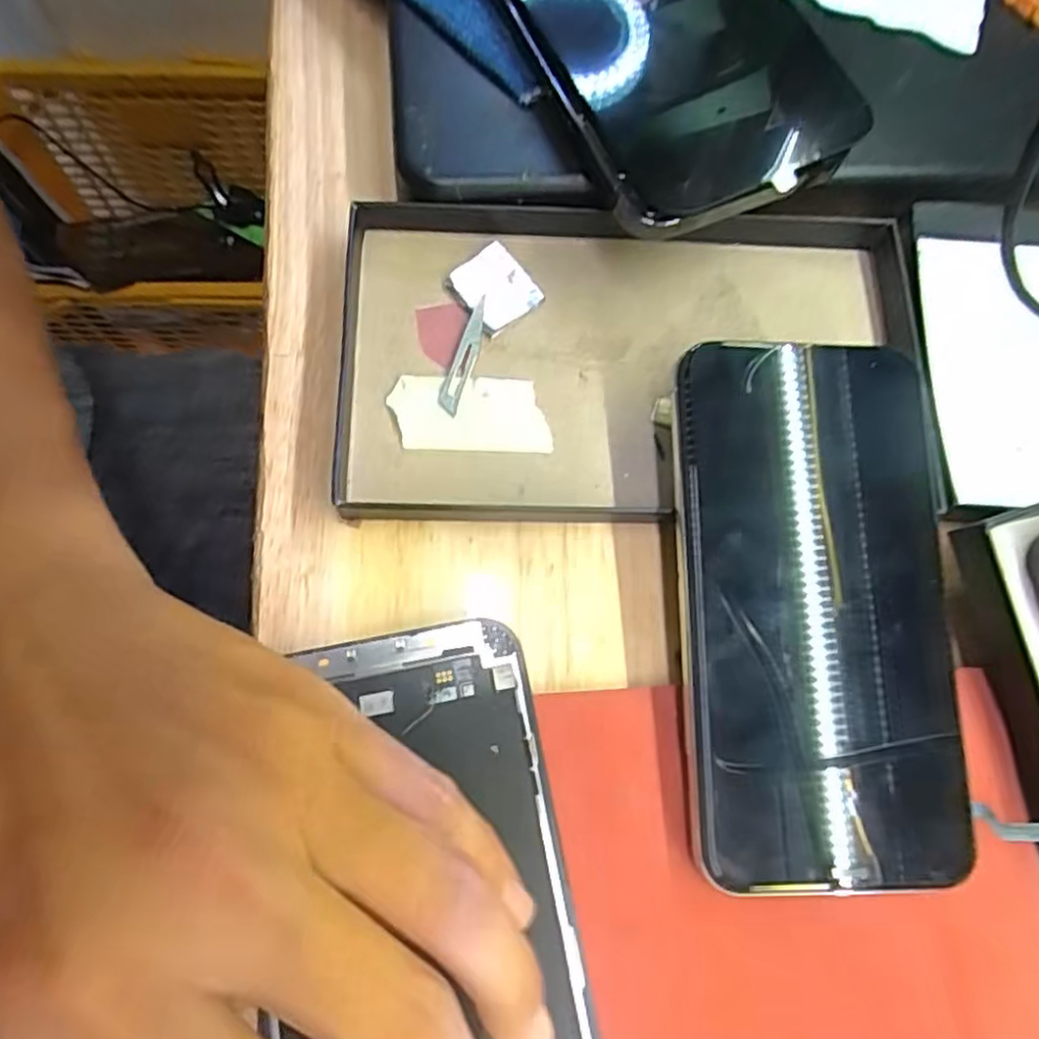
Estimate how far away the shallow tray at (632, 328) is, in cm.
21.3
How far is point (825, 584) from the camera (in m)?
0.174
